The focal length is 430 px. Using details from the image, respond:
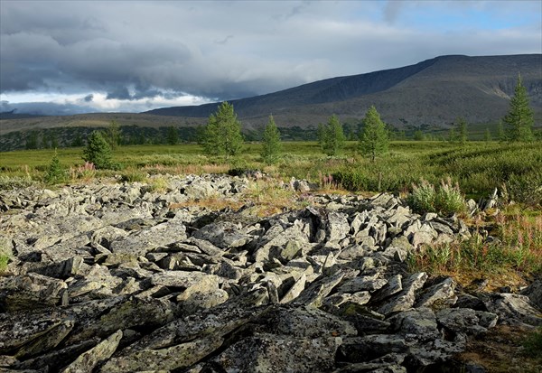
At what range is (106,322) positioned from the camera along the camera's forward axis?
19.5 ft

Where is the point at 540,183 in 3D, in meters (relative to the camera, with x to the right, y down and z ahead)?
(10.64, -0.11, 17.00)

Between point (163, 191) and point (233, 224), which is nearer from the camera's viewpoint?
point (233, 224)

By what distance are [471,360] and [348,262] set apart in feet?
13.7

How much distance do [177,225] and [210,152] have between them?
6054 cm

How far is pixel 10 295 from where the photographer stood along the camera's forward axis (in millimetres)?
7156

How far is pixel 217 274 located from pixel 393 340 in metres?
4.02

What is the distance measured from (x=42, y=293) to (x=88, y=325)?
6.93 ft

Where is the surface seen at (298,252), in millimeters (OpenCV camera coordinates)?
(608, 1456, 9508)

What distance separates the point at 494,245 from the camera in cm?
986

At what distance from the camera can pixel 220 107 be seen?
66.6m

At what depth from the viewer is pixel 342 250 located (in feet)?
31.7

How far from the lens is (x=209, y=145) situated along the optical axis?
7081 cm

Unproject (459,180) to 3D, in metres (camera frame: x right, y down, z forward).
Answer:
(9.94, -0.33, 22.73)

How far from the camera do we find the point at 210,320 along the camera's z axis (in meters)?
5.77

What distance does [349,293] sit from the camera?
7.01 m

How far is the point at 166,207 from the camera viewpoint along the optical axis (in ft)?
56.8

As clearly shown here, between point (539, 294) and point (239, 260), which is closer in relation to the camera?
point (539, 294)

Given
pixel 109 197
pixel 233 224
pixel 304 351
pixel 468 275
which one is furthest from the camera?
pixel 109 197

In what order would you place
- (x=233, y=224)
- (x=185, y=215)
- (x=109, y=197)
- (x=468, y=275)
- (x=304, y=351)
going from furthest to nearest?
(x=109, y=197), (x=185, y=215), (x=233, y=224), (x=468, y=275), (x=304, y=351)

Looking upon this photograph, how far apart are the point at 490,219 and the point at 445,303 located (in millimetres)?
8332

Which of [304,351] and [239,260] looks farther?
[239,260]

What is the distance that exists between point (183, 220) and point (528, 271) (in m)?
9.10
